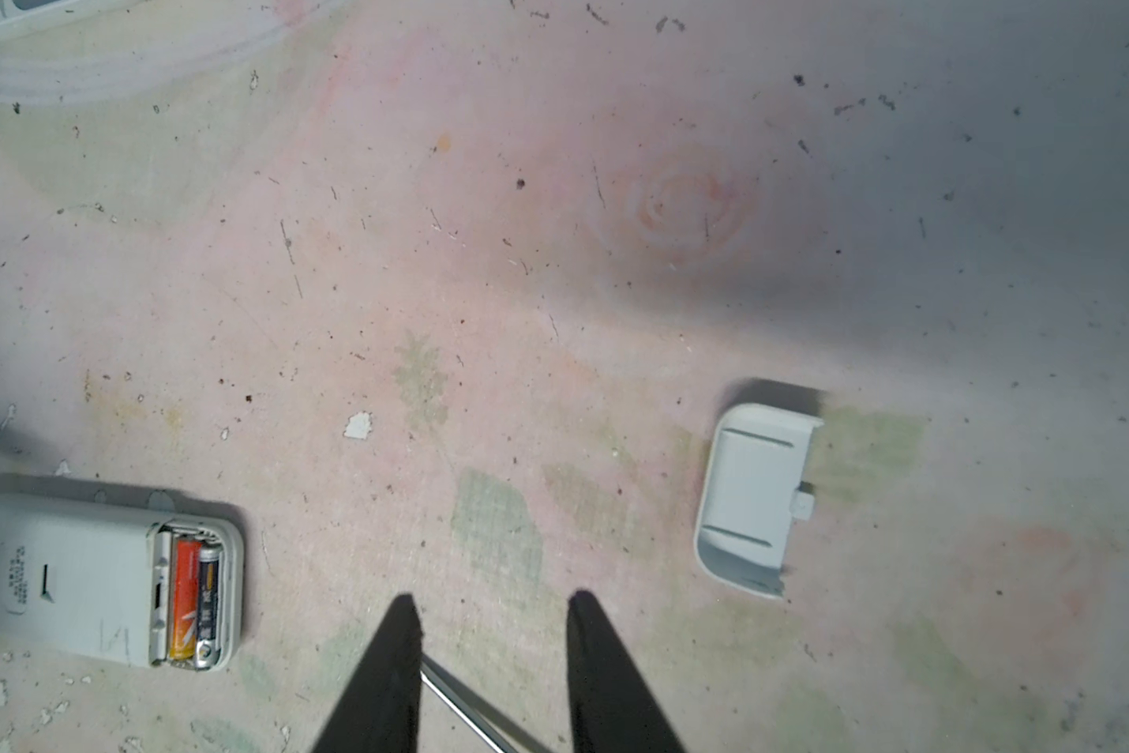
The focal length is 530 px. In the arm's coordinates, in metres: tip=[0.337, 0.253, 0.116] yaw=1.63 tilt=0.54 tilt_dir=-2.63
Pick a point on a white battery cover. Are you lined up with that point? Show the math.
White battery cover: at (758, 502)
Going straight down, the gripper lands at: (551, 470)
Gap right in the image ≈ 0.069 m
Gap up in the image ≈ -0.006 m
Image right, in the arm's axes = (cos(yaw), sin(yaw)) = (cos(1.63), sin(1.63)) = (-0.059, 0.998)
Image up, in the arm's axes = (-sin(yaw), cos(yaw)) = (-0.998, -0.059)
Move = gap right × image right + gap up × image up = 0.069 × (-0.059, 0.998) + (-0.006) × (-0.998, -0.059) = (0.002, 0.069) m
Target = tip + move = (0.337, 0.253) + (0.002, 0.069) = (0.339, 0.322) m
Distance to move = √(0.002² + 0.069²) = 0.069 m
Lined up (within 0.02 m)? 0.069 ≥ 0.02, so no
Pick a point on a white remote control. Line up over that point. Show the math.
White remote control: at (67, 575)
Going straight down, the gripper lands at: (551, 470)
Gap right in the image ≈ -0.202 m
Gap up in the image ≈ -0.048 m
Image right, in the arm's axes = (cos(yaw), sin(yaw)) = (cos(1.63), sin(1.63)) = (-0.059, 0.998)
Image up, in the arm's axes = (-sin(yaw), cos(yaw)) = (-0.998, -0.059)
Move = gap right × image right + gap up × image up = -0.202 × (-0.059, 0.998) + (-0.048) × (-0.998, -0.059) = (0.060, -0.199) m
Target = tip + move = (0.337, 0.253) + (0.060, -0.199) = (0.397, 0.054) m
Distance to move = √(0.060² + (-0.199)²) = 0.208 m
Lined up before the move (within 0.02 m)? 0.208 ≥ 0.02, so no
